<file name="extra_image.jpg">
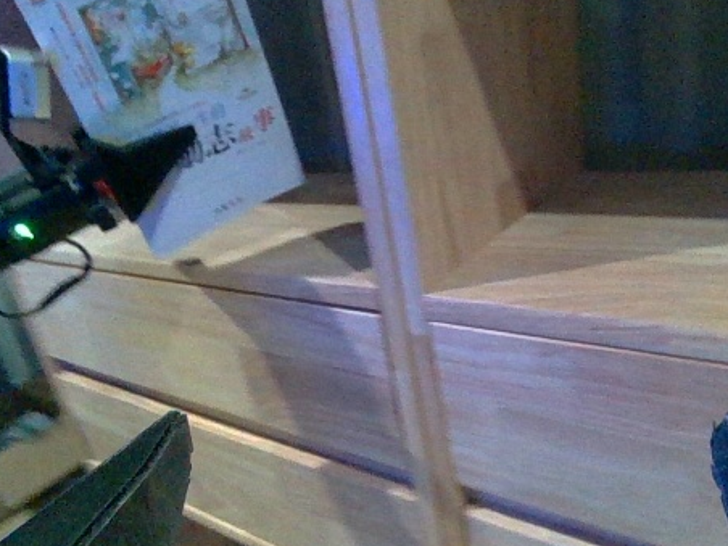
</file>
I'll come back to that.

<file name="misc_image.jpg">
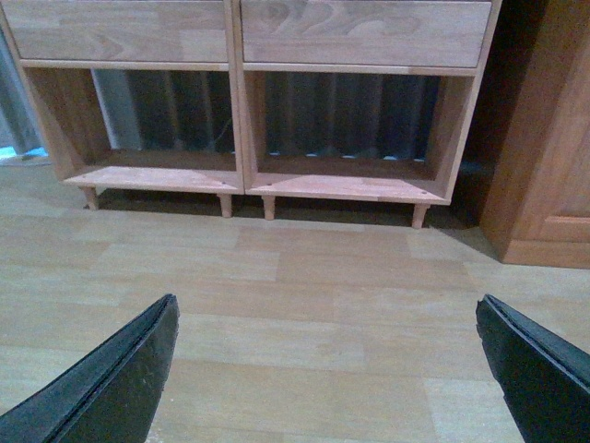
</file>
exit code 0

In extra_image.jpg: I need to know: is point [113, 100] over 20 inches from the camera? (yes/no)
no
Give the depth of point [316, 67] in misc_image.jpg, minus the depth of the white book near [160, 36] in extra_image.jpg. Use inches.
18.6 inches
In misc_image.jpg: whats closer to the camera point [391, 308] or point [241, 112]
point [391, 308]
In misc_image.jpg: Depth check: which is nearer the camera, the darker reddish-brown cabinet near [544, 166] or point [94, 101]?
the darker reddish-brown cabinet near [544, 166]
